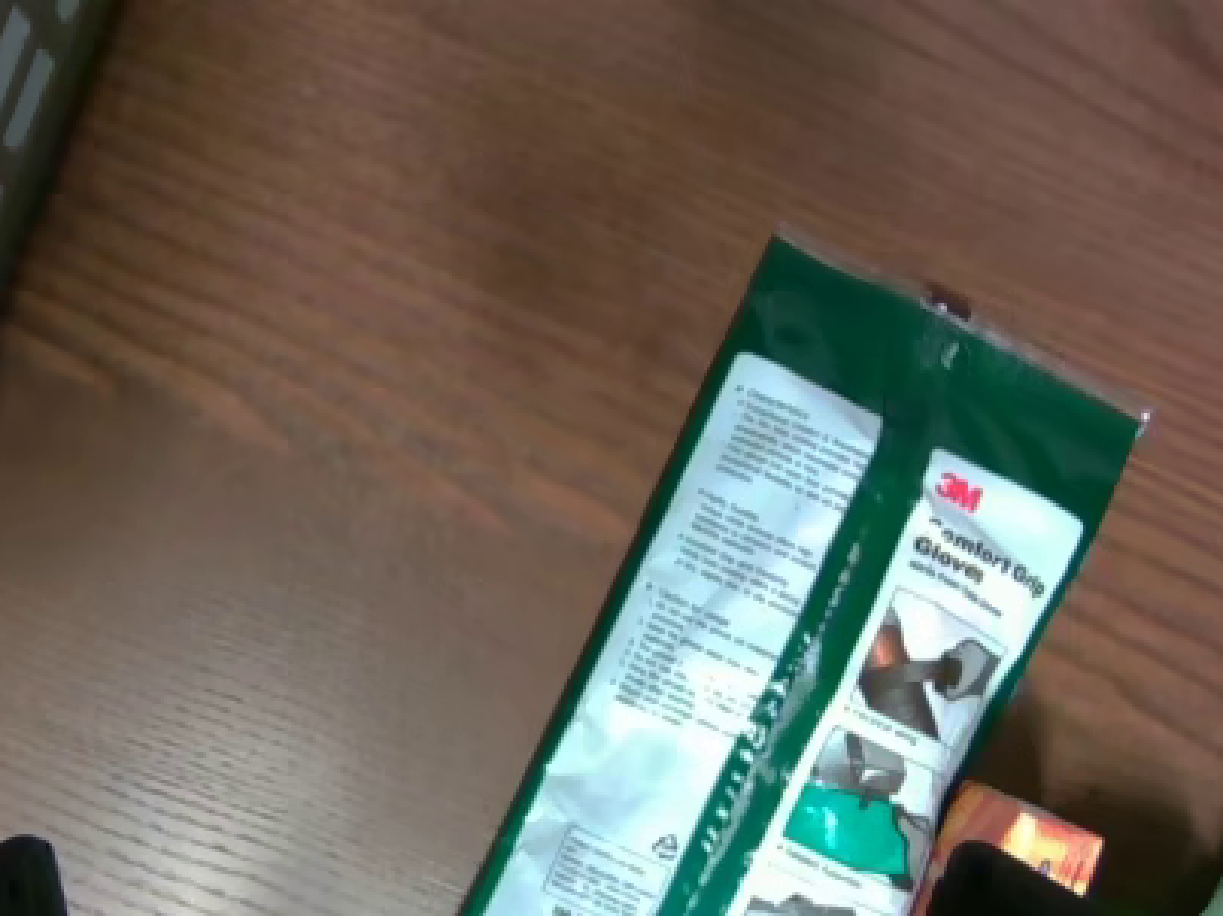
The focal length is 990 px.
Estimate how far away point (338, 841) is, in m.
0.32
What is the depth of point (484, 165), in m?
0.31
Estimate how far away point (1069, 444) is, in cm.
32.1
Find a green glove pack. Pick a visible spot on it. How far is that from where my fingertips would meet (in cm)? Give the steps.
Where the fingertips would meet: at (479, 896), depth ≈ 9.5 cm
Green glove pack: at (896, 468), depth ≈ 31.2 cm
Ahead = object depth - fingertip depth = 31.2 - 9.5 = 21.7 cm
Right of the fingertips ≈ 13.0 cm
Down from the fingertips ≈ -5.9 cm
Distance = √(ahead² + right² + down²) = √(21.7² + 13.0² + (-5.9)²) = 26.0 cm
